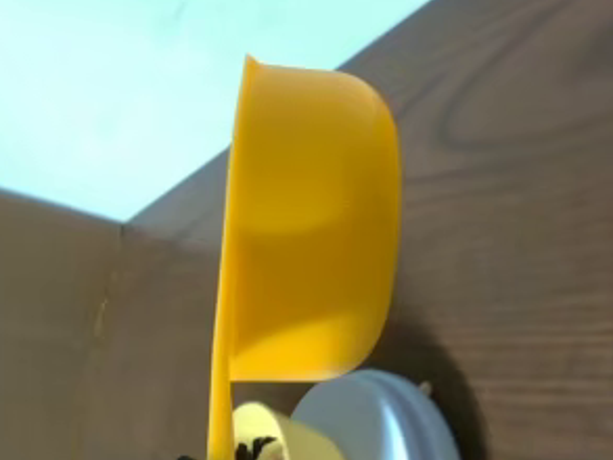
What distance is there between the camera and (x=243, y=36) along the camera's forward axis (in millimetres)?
562

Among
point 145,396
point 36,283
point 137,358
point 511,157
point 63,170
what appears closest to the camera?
point 511,157

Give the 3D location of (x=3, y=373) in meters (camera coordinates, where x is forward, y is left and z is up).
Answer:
(1.001, 0.478, -0.226)

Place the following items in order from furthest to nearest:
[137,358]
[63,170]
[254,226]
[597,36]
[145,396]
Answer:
[63,170] > [137,358] > [145,396] > [597,36] > [254,226]

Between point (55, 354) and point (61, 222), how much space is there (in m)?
0.22

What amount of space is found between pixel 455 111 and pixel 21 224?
2.733 ft

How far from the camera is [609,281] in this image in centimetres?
31.2

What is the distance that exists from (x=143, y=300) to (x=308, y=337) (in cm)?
83.2

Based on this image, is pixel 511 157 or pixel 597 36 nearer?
pixel 597 36

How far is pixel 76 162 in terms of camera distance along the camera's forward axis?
89.0 centimetres

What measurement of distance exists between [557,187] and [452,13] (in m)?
0.17

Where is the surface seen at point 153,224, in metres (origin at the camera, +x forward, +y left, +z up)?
(0.970, 0.224, 0.007)

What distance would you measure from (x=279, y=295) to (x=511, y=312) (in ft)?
0.86

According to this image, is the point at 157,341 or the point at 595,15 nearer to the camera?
the point at 595,15

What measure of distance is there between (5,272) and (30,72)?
1.560ft

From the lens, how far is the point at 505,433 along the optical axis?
1.092ft

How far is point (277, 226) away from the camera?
0.360ft

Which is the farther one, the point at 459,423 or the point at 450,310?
the point at 450,310

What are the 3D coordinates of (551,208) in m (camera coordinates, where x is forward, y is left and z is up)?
(0.351, -0.116, 0.010)

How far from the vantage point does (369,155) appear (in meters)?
0.12

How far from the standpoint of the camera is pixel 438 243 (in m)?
0.41

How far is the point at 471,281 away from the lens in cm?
38.2

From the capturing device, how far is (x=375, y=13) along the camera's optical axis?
51.8 centimetres
